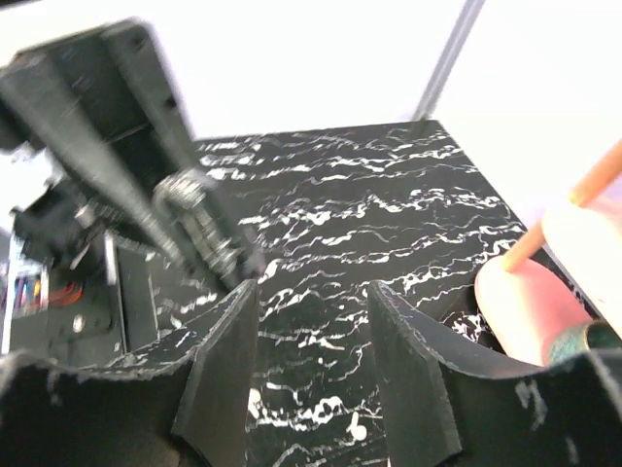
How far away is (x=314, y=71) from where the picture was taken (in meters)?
0.76

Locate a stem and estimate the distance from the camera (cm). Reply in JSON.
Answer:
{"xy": [357, 428], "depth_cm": 47.3}

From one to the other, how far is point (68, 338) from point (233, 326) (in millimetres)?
472

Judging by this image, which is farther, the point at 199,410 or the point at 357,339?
the point at 357,339

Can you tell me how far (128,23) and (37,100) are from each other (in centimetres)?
5.9

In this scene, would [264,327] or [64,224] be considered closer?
[64,224]

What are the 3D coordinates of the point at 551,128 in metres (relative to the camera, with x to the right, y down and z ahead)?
(0.427, -0.196, 0.680)

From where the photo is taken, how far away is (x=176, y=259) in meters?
0.19

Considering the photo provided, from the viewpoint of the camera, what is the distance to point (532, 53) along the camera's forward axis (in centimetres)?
68.4

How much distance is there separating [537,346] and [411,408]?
0.59m

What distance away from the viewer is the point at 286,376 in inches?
19.55

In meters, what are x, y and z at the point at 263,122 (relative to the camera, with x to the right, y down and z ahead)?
(-0.108, -0.245, 0.809)

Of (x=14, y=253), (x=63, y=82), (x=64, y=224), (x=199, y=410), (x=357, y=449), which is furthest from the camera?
(x=14, y=253)

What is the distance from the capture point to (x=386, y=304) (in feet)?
0.37

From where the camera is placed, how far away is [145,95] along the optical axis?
195 millimetres

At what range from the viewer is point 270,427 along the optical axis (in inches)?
17.94

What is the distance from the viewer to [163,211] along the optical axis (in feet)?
0.60

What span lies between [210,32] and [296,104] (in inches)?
9.04
